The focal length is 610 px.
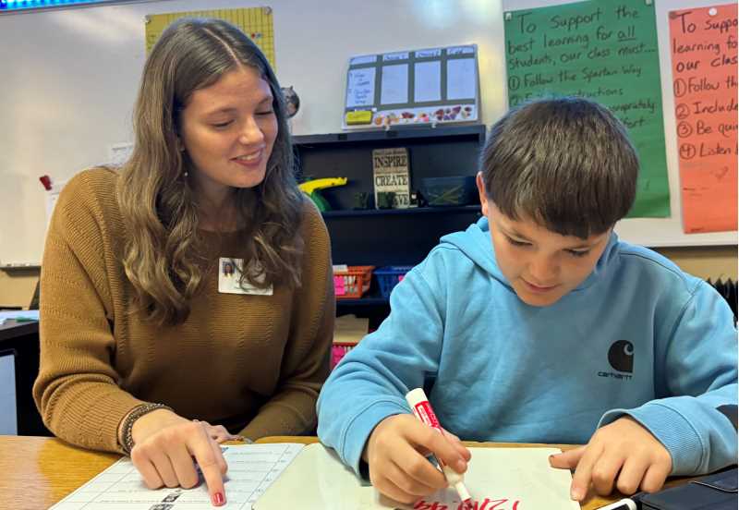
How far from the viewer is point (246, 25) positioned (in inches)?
104

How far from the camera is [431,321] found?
0.85 metres

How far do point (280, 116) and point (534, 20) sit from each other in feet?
5.31

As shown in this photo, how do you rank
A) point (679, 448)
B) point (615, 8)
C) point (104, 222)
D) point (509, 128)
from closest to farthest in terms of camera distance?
point (679, 448), point (509, 128), point (104, 222), point (615, 8)

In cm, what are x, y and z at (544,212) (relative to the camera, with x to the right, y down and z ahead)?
(20, -5, 69)

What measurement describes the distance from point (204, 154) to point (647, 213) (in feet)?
6.05

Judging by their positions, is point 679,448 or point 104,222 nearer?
point 679,448

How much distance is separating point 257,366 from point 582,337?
22.3 inches

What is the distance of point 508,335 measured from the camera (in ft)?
2.80

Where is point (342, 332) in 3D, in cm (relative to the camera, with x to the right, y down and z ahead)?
(-11, 30, 237)

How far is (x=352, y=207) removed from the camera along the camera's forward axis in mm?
2611

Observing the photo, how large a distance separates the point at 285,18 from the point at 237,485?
92.6 inches

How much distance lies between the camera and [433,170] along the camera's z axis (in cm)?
257

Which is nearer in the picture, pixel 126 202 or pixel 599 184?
pixel 599 184

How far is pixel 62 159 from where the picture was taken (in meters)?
2.83

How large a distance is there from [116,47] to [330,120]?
1.06 metres

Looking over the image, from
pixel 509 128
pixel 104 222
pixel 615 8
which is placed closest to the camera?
pixel 509 128

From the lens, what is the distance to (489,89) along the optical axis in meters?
2.47

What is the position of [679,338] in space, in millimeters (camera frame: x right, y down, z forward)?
(404, 109, 796)

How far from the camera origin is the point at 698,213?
90.3 inches

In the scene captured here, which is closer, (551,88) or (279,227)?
(279,227)

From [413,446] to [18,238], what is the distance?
9.29ft

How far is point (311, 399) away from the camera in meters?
1.12
